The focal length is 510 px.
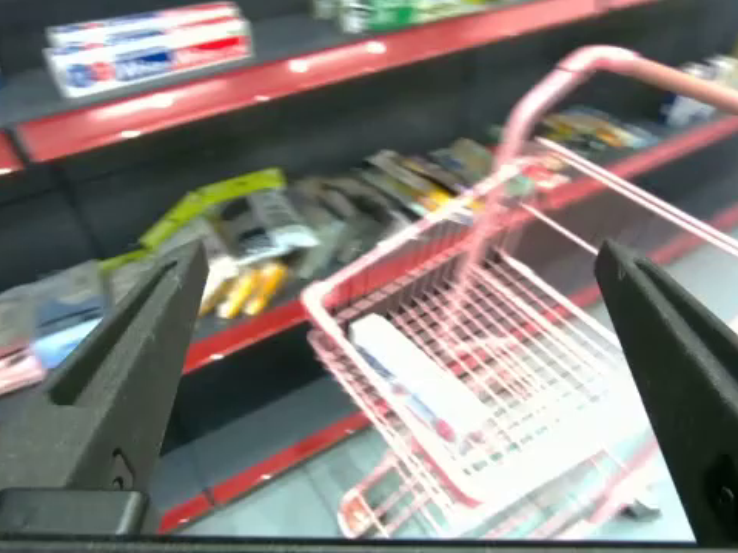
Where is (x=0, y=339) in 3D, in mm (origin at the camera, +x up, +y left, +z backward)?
(-105, 610, -820)

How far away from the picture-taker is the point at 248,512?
1.15 metres

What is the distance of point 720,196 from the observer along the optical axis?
1.87 metres

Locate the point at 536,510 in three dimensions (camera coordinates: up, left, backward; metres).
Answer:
(-0.524, -0.371, -1.144)

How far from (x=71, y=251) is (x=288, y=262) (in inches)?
17.36

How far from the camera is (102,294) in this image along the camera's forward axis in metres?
0.89

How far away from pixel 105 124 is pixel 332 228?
46.0 cm

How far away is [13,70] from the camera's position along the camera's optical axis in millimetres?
638

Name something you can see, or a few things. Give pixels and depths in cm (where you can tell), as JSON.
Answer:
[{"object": "long white box", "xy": [413, 384], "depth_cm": 61.6}, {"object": "cart", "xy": [546, 328]}]

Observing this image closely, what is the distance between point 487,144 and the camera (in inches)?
50.93

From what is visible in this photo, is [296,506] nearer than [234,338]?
No

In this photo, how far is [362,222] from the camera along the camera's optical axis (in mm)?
998

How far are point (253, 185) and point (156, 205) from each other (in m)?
0.20

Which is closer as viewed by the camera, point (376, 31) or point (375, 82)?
point (376, 31)

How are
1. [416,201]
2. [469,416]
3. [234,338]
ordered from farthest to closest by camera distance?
[416,201] > [234,338] > [469,416]

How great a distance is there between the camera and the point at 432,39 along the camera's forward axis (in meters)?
0.74

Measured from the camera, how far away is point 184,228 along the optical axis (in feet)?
3.18

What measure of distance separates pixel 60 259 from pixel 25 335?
203 mm
